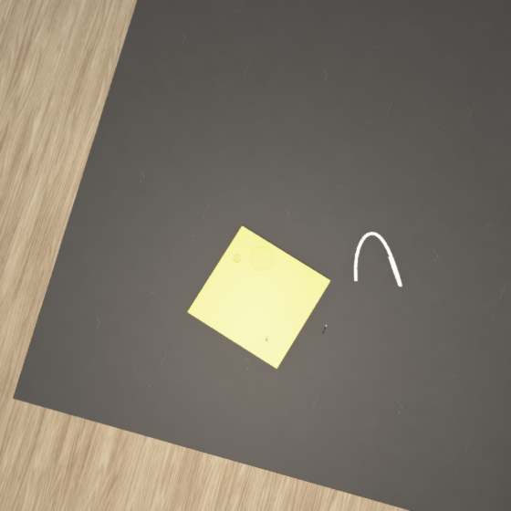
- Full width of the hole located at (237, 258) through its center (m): 0.018 m
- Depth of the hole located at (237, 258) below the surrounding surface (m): 0.011 m
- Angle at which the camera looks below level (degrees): 84°
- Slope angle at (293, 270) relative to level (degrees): 0°
